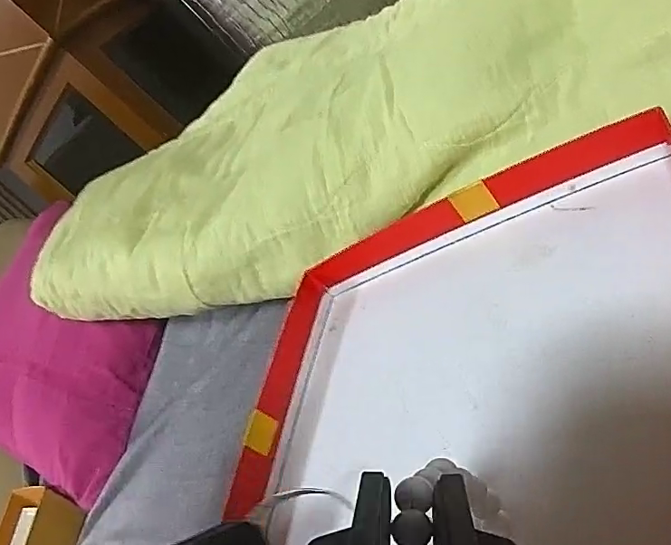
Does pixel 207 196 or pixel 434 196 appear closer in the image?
pixel 434 196

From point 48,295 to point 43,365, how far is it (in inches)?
3.60

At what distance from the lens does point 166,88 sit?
972 mm

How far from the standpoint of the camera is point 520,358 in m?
0.239

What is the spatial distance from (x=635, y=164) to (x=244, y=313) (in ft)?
1.188

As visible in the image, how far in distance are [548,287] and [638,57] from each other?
0.146m

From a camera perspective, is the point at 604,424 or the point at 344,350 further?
the point at 344,350

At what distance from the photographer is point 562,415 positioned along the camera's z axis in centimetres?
20.2

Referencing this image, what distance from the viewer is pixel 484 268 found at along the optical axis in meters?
0.300

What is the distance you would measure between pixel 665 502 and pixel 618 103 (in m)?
0.217

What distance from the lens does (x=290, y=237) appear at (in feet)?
1.340

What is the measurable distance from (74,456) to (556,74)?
58.1 cm

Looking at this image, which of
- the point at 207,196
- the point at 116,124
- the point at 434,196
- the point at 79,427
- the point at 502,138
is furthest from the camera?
the point at 116,124

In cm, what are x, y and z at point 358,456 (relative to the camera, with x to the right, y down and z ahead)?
(1.1, 9.5, 27.8)

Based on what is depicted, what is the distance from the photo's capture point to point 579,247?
0.839 feet

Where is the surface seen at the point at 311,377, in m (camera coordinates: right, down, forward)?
(-0.017, 0.069, 0.364)

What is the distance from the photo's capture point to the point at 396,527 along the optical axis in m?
0.111

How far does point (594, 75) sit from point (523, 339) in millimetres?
165

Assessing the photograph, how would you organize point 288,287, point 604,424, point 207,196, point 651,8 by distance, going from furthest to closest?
point 207,196 > point 288,287 > point 651,8 > point 604,424

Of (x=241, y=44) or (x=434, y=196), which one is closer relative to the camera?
(x=434, y=196)

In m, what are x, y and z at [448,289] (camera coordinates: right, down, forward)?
(0.064, 0.009, 0.311)

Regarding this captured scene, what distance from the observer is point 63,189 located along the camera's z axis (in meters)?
1.134

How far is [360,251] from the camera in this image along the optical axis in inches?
14.71
